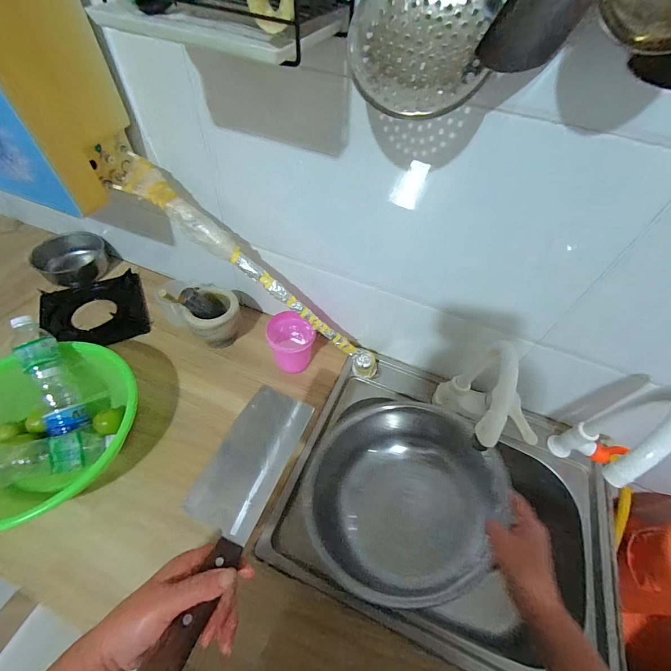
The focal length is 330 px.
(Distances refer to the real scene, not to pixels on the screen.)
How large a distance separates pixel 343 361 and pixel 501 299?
1.063 feet

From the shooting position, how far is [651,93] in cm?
29.2

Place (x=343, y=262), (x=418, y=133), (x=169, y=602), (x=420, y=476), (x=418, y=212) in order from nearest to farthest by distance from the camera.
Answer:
1. (x=169, y=602)
2. (x=418, y=133)
3. (x=420, y=476)
4. (x=418, y=212)
5. (x=343, y=262)

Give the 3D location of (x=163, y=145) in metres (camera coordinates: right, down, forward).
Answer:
(-0.285, -0.315, 0.549)

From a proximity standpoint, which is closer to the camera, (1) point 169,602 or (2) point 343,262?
(1) point 169,602

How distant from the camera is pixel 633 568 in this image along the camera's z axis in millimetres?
625

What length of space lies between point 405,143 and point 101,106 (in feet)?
1.491

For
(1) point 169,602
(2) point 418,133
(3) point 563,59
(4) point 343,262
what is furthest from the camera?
(4) point 343,262

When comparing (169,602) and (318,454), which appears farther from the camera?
(318,454)

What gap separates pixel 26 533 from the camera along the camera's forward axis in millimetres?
468

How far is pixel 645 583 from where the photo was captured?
60.7 centimetres

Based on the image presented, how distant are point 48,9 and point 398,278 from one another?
61.9 centimetres

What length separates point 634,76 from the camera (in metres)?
0.289

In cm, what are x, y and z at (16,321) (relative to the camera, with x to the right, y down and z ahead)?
(-51.6, -2.3, 53.4)

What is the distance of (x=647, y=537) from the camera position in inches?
24.17

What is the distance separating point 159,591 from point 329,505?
31.0 centimetres

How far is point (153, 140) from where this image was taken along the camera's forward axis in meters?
0.547

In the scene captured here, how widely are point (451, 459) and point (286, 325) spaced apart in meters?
0.393

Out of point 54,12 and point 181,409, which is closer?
point 54,12

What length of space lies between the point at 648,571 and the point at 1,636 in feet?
4.822

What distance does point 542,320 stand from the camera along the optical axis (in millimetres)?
510

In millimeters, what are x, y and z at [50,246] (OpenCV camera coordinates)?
(-685, -213, 797)

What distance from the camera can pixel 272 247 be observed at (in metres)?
0.668
